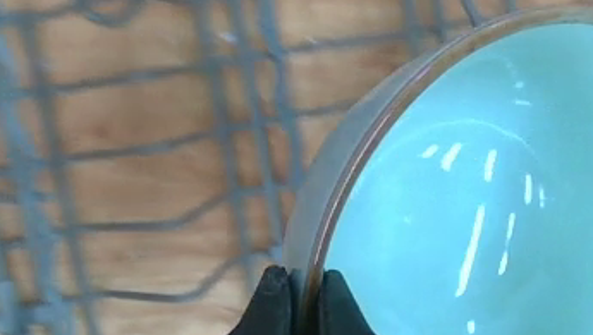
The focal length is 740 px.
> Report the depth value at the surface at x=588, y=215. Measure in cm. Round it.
19 centimeters from the camera.
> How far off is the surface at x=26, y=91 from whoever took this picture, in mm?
Around 300 millimeters.
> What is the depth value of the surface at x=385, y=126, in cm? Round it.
The camera is 13 centimeters from the surface at x=385, y=126.
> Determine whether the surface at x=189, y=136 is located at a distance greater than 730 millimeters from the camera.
nope
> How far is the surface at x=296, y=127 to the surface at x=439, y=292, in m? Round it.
My estimate is 0.17 meters.
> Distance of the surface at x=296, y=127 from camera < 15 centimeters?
nope
